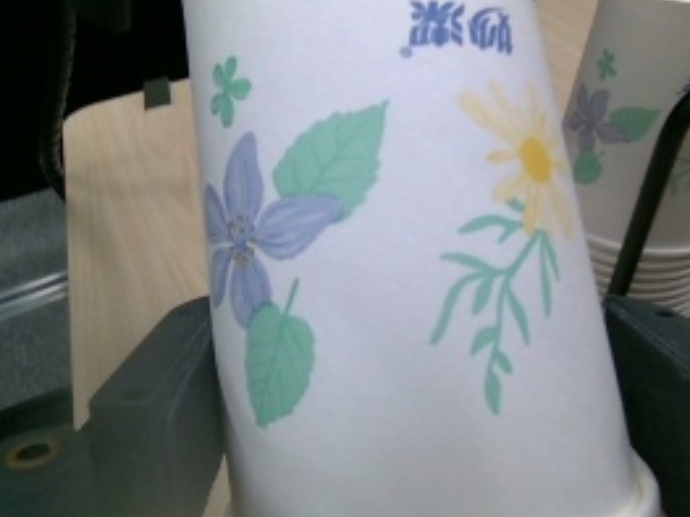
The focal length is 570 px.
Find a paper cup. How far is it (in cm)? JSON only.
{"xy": [447, 489], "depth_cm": 5.4}
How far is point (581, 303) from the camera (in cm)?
6.1
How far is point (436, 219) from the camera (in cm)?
5.5
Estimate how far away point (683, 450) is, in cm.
6.6
